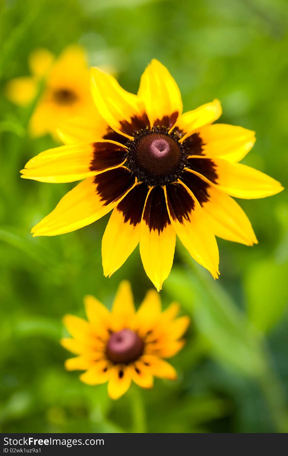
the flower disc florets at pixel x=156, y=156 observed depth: 0.234 m
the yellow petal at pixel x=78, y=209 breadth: 0.012 m
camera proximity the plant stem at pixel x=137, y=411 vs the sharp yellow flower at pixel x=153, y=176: the sharp yellow flower
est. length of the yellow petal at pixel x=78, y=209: 0.036 m
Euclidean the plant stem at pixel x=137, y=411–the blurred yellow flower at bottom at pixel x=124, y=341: 0.031 m
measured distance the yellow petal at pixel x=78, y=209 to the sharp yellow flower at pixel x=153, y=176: 0.027 m
